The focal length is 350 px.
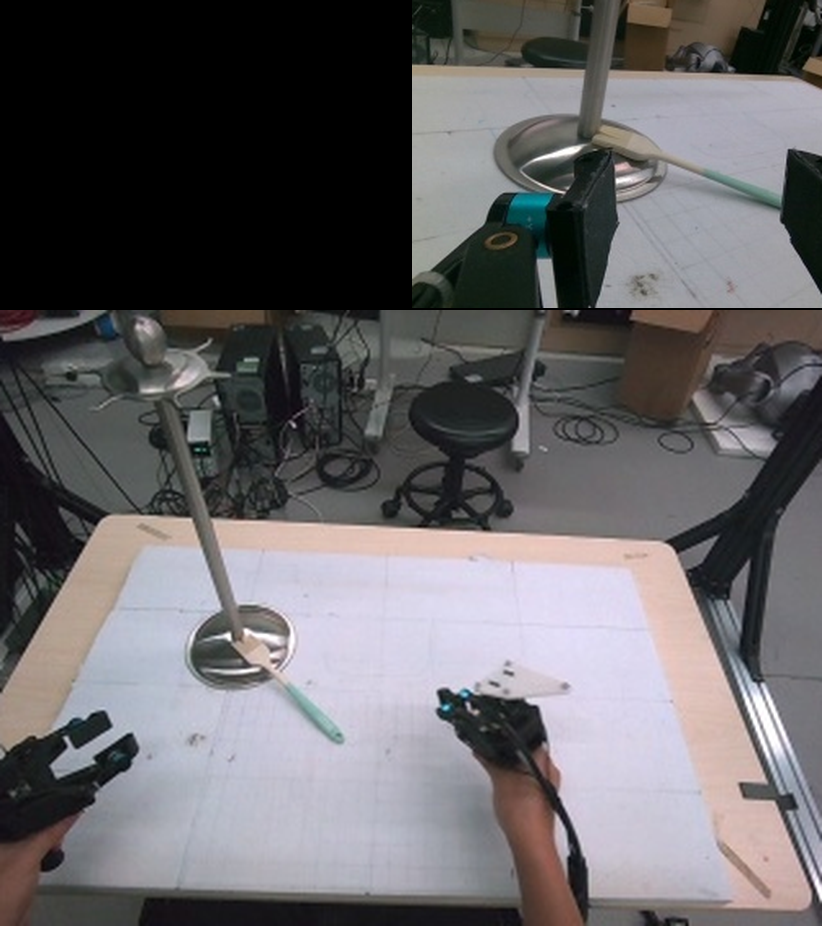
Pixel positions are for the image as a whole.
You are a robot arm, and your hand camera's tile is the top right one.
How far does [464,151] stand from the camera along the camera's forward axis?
302mm

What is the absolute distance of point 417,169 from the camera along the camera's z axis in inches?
10.82

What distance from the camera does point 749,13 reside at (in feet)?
10.76

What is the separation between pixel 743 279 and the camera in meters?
0.22

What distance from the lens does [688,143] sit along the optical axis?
1.241ft

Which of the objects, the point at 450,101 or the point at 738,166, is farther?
the point at 450,101

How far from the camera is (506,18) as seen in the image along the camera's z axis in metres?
1.95

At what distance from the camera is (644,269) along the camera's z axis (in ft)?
0.71

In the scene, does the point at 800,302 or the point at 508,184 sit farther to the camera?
the point at 508,184

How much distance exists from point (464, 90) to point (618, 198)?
236 millimetres

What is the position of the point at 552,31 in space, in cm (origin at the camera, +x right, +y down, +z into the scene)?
(-35.7, -69.1, 206.6)

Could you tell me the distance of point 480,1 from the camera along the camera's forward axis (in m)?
2.00

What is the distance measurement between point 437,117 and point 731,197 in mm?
275

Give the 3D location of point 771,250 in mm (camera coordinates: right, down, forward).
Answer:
(114, 72, 246)

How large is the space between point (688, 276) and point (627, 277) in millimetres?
39

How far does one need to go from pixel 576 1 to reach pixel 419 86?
5.955 ft

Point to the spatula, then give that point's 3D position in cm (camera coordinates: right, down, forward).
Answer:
[712, 174], at (8.6, 1.8, 30.7)

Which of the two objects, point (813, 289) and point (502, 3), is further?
point (502, 3)
